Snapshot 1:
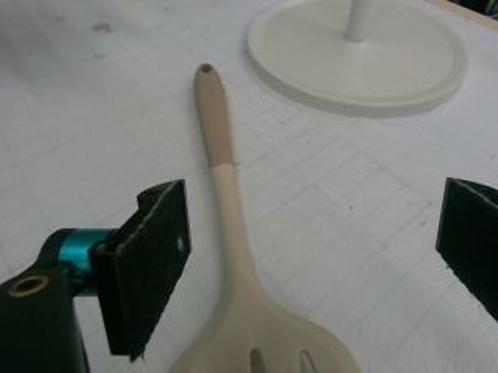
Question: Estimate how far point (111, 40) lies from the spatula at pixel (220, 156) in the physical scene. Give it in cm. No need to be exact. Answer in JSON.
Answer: {"result_cm": 20}

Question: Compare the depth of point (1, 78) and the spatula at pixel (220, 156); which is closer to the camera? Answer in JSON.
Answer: {"result": "spatula at pixel (220, 156)"}

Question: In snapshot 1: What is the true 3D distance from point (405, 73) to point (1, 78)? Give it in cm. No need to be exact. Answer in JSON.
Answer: {"result_cm": 34}

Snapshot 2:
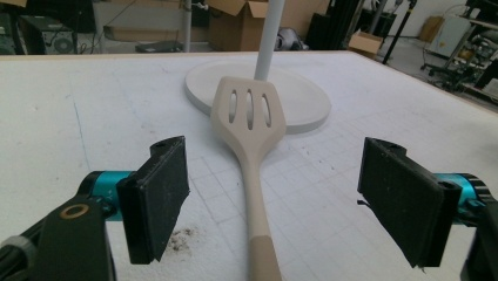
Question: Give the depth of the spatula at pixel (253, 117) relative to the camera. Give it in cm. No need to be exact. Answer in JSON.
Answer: {"result_cm": 26}

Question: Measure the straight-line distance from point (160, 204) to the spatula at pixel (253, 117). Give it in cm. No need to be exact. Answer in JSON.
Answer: {"result_cm": 19}

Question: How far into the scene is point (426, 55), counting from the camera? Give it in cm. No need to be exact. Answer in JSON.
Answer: {"result_cm": 367}

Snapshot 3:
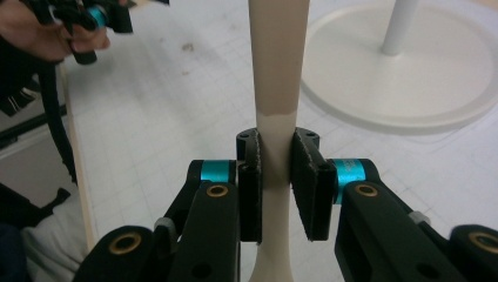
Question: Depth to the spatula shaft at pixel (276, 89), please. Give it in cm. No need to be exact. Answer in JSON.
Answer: {"result_cm": 8}

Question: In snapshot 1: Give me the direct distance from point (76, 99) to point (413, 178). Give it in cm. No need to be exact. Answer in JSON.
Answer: {"result_cm": 26}

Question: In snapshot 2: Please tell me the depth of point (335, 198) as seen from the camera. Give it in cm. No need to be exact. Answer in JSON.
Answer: {"result_cm": 23}

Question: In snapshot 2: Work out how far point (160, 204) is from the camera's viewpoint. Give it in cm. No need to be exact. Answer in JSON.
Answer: {"result_cm": 7}

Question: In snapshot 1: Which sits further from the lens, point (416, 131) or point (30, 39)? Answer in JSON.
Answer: {"result": "point (30, 39)"}

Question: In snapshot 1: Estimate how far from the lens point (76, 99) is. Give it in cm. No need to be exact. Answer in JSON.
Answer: {"result_cm": 28}

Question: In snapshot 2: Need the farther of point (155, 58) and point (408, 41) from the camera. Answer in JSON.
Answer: {"result": "point (408, 41)"}

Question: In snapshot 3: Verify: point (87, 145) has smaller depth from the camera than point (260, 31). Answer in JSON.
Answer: {"result": false}

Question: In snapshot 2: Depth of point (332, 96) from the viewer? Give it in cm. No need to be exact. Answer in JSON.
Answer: {"result_cm": 42}

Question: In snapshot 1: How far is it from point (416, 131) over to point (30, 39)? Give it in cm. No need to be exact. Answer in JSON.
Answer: {"result_cm": 37}

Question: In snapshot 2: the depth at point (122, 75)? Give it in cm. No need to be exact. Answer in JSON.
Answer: {"result_cm": 35}

